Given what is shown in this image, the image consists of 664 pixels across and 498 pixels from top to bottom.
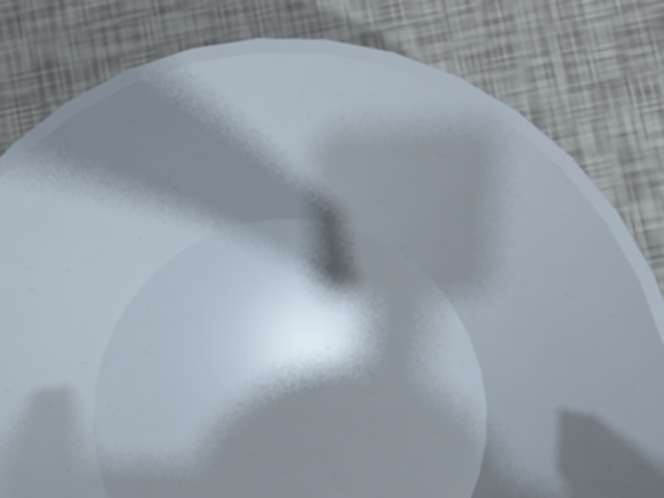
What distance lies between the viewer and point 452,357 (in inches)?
5.20

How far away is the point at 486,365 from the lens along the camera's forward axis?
0.131 metres

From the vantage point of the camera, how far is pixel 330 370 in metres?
0.133

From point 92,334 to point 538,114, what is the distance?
0.385 feet

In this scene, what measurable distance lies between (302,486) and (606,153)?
106 millimetres

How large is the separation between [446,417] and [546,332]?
0.029 metres

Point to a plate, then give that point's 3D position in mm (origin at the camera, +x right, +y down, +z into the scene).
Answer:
(316, 292), at (-3, 10, 134)

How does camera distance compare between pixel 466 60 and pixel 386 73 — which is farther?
pixel 466 60

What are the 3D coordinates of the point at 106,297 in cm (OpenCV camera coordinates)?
(-5.2, 1.1, 13.3)

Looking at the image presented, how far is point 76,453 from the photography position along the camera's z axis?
0.431 ft

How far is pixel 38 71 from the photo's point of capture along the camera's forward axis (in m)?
0.143

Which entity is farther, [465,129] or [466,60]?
[466,60]

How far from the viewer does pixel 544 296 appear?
0.123m

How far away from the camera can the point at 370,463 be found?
0.131 meters

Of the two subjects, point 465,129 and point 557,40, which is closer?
point 465,129

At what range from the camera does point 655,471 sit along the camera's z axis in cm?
11.3

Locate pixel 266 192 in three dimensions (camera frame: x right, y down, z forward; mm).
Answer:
(-15, -13, 133)

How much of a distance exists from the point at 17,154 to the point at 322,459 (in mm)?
93
